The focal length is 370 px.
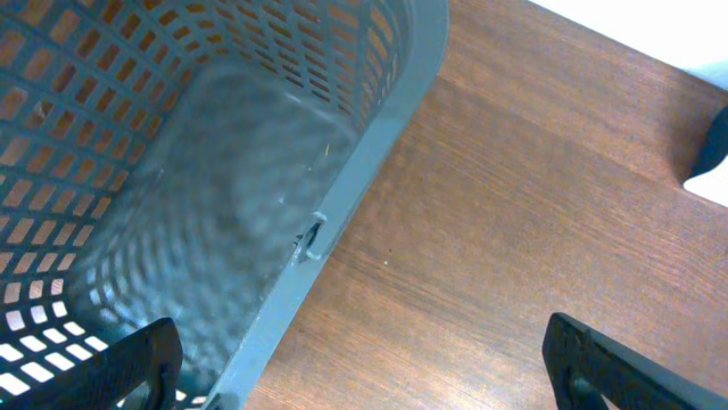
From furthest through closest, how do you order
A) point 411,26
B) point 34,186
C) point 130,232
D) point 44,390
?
point 130,232 → point 34,186 → point 411,26 → point 44,390

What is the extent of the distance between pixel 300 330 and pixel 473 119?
0.341 m

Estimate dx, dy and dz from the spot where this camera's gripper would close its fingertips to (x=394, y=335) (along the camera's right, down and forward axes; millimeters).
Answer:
(35, 122, 350)

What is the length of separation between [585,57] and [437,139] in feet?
0.732

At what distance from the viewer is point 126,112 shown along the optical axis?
0.388 m

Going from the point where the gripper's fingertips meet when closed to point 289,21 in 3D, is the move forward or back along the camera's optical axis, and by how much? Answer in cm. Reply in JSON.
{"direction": "forward", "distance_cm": 21.9}

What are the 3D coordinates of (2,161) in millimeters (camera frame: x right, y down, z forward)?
(-300, -37, 302)

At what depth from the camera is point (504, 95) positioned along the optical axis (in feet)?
1.554

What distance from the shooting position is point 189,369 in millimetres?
420

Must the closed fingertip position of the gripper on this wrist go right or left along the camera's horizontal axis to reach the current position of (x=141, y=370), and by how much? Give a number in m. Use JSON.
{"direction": "left", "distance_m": 0.047}

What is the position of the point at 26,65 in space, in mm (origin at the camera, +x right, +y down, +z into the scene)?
(-262, -109, 283)

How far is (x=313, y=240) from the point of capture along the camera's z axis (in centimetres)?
17.8

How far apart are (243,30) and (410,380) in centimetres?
43.2

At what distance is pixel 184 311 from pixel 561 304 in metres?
0.447

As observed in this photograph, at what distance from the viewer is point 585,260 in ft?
1.470

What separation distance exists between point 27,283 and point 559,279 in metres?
0.586

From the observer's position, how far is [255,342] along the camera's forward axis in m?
0.179

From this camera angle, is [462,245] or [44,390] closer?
[44,390]

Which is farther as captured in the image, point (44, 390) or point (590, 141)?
point (590, 141)

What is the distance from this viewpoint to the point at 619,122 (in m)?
0.466

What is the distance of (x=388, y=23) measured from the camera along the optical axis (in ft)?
0.748

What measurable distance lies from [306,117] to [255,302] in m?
0.226

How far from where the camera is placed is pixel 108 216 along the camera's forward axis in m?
0.433

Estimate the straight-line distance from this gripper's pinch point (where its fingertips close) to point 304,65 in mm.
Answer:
340

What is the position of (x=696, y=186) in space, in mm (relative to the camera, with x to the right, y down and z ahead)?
(398, -24, 439)

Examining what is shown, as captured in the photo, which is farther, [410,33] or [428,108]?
[428,108]

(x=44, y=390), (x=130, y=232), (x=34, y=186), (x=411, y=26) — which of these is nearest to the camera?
(x=44, y=390)
